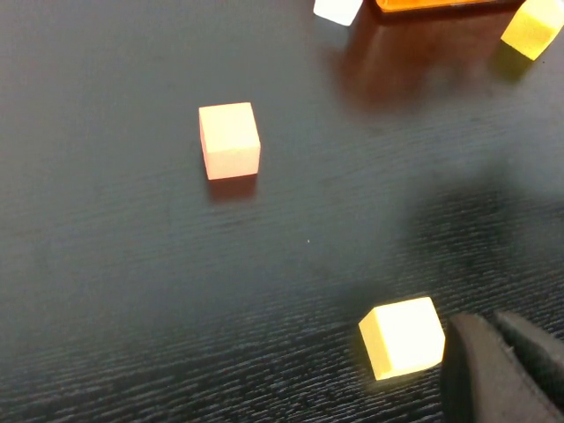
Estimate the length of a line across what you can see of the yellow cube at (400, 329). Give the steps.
Physical size ~ 4.1 cm
Edges: (394, 303), (412, 373)
Size in pixels = sqrt((412 - 394)**2 + (373 - 303)**2) = 72 px
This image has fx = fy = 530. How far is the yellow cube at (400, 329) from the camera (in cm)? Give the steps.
Depth = focal length * physical size / size in pixels = 530 * 4.1 / 72 = 30.2 cm
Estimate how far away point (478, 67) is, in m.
0.467
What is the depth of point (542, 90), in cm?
46.1
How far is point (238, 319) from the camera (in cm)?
33.8
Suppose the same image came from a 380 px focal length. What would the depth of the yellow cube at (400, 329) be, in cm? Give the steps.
Depth = focal length * physical size / size in pixels = 380 * 4.1 / 72 = 21.6 cm
